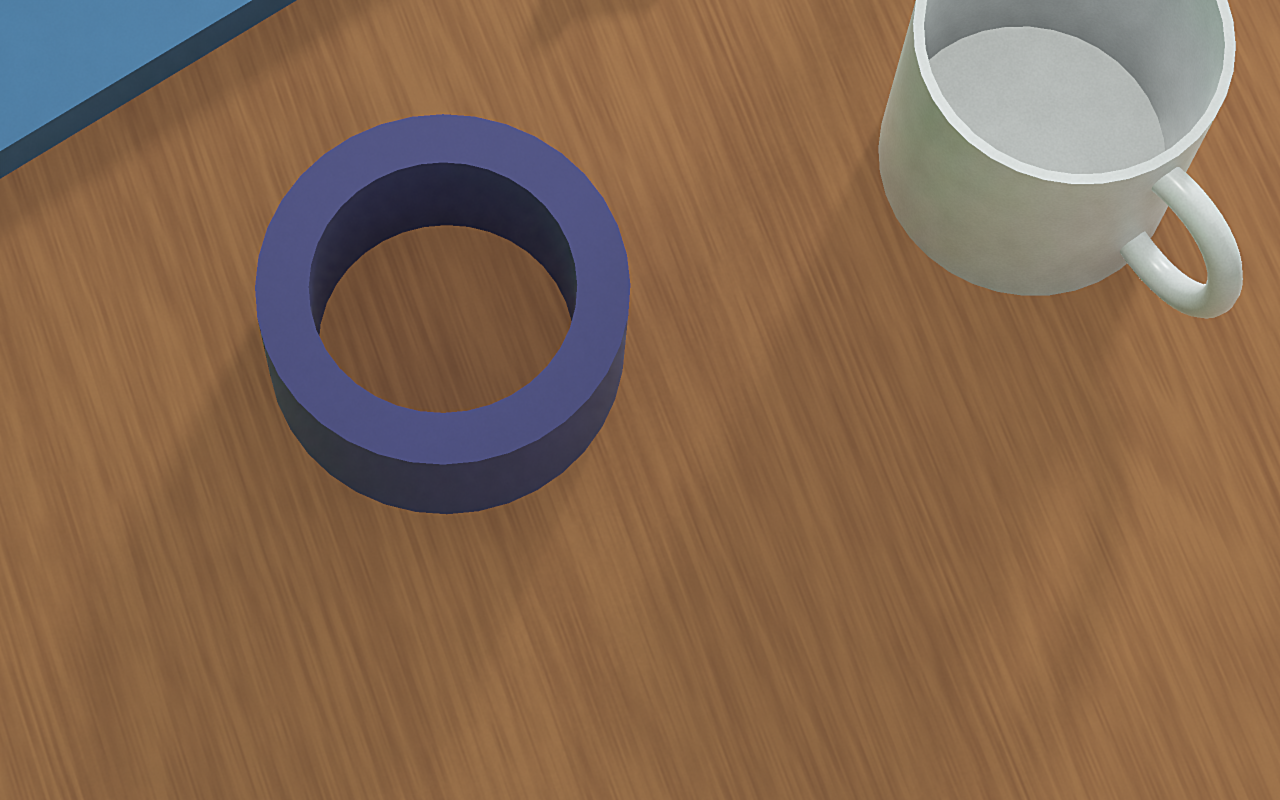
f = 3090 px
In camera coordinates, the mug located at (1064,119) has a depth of 95 cm.
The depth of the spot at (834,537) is 91 cm.
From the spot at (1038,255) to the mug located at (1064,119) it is 7 cm.
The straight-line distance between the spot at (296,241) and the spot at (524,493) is 10 cm.
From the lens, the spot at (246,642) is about 89 cm away.
